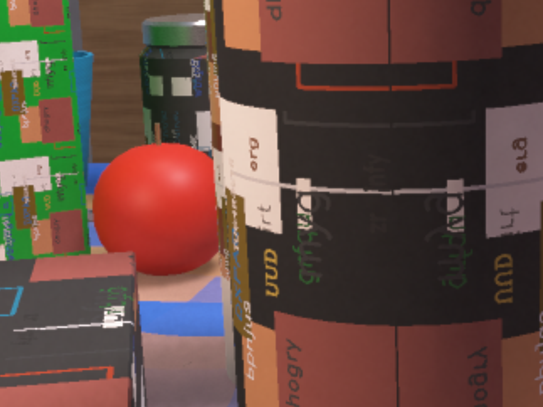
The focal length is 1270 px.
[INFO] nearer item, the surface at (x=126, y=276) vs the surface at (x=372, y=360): surface at (x=372, y=360)
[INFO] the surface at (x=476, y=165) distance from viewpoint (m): 0.257
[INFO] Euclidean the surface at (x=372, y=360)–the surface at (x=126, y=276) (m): 0.151
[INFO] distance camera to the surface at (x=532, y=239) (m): 0.265
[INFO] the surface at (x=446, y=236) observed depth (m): 0.259
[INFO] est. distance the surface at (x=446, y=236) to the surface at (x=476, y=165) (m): 0.016
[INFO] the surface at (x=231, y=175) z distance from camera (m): 0.287
